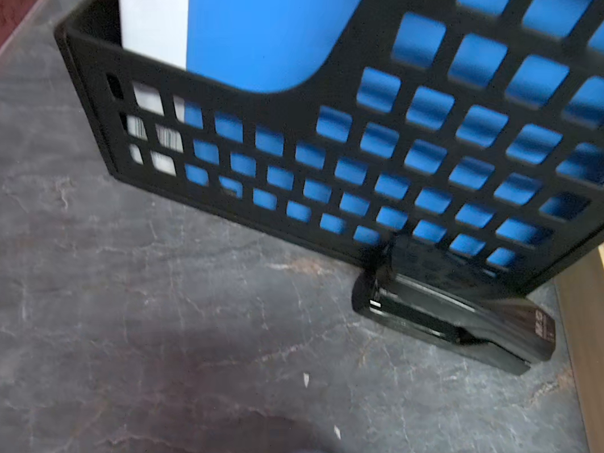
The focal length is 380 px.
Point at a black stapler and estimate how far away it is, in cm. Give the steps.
Position in the image: (425, 294)
Endpoints: (442, 347), (474, 266)
Apparent span = √((474 - 442)² + (347 - 266)²) = 87 px
Physical span ≈ 4.7 cm
Distance = focal length × physical span / apparent span = 380 × 4.7 / 87 = 20.5 cm
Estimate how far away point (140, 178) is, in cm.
23.5
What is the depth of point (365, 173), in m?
0.180
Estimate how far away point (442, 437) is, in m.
0.200
